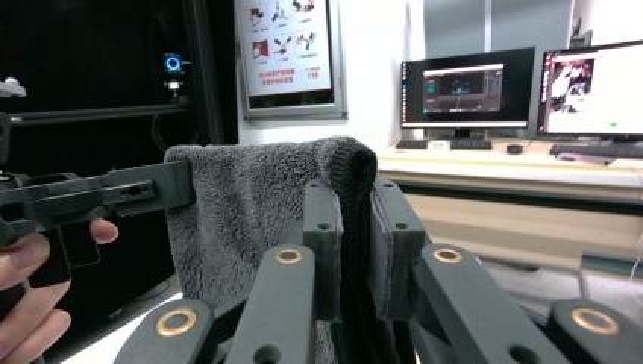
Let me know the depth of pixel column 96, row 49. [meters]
1.26 m

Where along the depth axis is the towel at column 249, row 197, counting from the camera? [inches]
6 in

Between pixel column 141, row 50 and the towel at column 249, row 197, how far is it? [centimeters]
157 cm

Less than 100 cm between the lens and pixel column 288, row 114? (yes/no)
no

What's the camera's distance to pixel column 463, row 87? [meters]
1.63 m

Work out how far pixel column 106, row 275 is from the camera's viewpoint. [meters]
1.49 m

